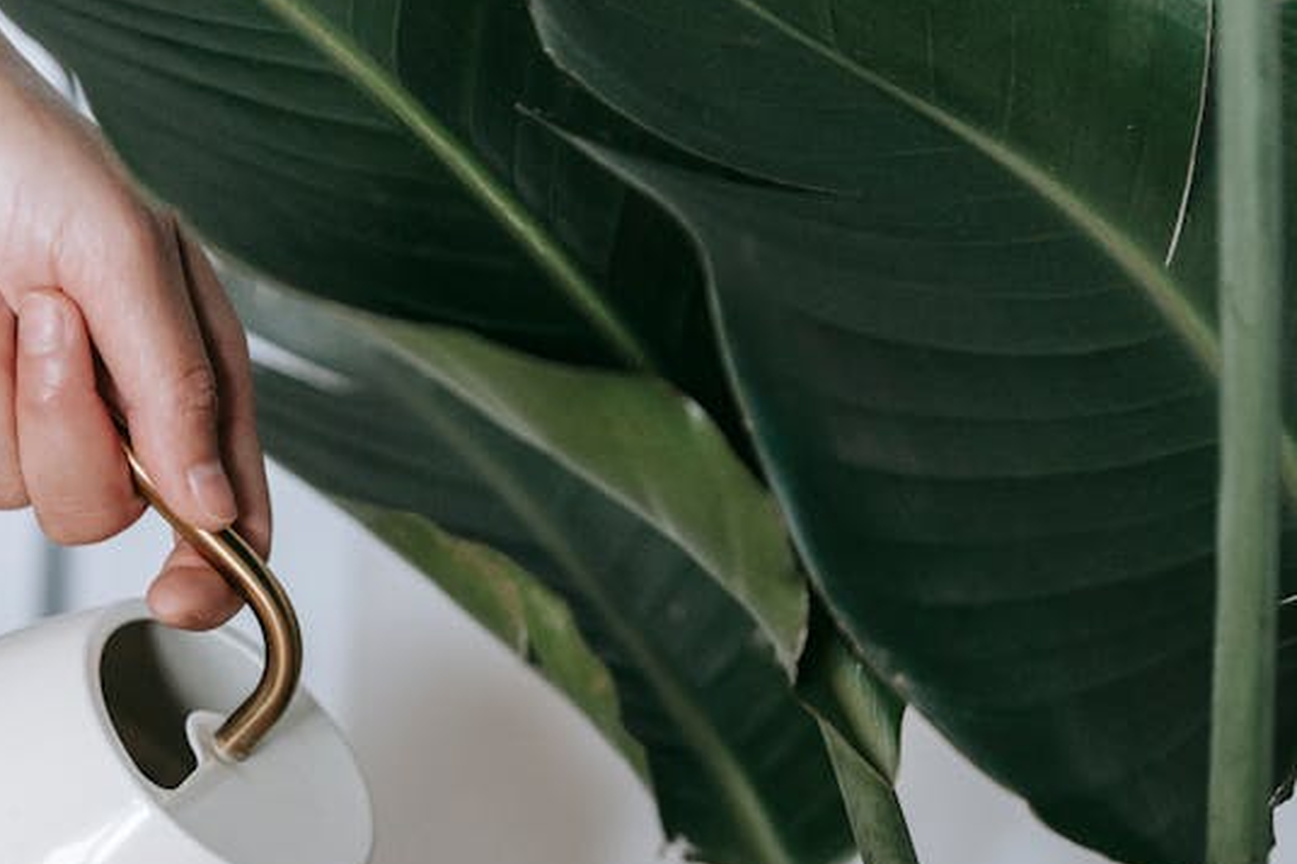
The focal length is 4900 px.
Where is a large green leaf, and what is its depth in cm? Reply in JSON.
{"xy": [589, 548], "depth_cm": 126.5}
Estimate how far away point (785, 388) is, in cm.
102.3
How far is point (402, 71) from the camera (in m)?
1.111
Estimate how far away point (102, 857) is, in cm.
106.9
